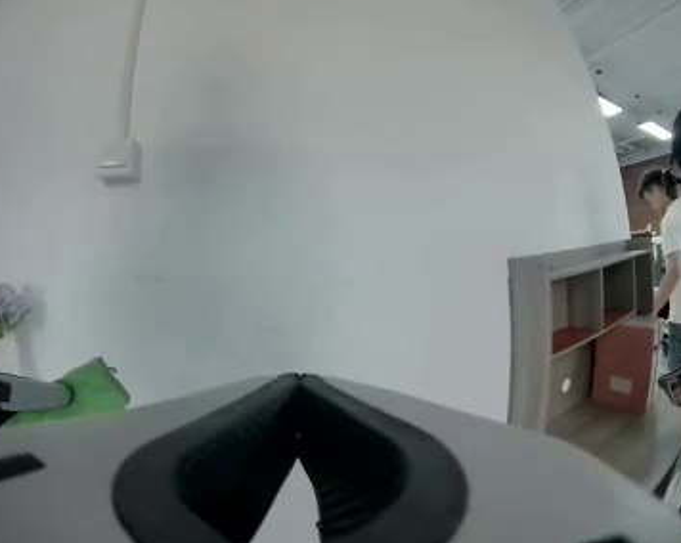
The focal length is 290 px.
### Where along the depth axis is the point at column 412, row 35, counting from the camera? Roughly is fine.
0.73 m.

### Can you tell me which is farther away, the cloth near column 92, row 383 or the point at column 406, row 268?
The point at column 406, row 268.

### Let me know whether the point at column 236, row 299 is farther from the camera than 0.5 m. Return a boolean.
True

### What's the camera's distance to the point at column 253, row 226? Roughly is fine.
0.60 m.

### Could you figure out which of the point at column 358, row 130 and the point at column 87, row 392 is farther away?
The point at column 358, row 130.

